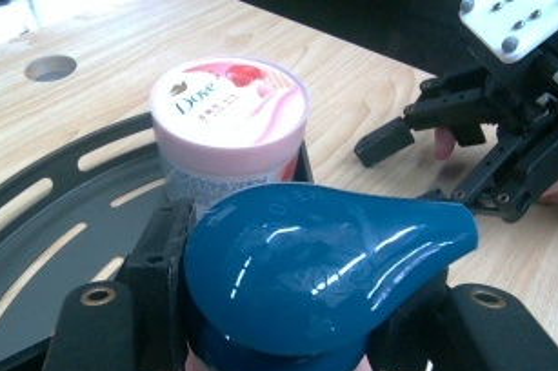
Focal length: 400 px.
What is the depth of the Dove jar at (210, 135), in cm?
23.3
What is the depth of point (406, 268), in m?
0.070
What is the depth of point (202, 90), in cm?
24.3
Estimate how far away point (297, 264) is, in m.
0.068
